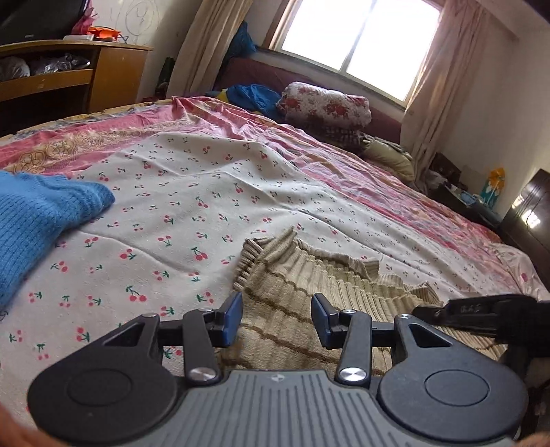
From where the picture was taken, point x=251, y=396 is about 53 millimetres away.
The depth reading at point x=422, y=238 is 556 millimetres.
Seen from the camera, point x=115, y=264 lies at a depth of 185 millimetres.
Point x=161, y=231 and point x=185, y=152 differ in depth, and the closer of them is point x=161, y=231.
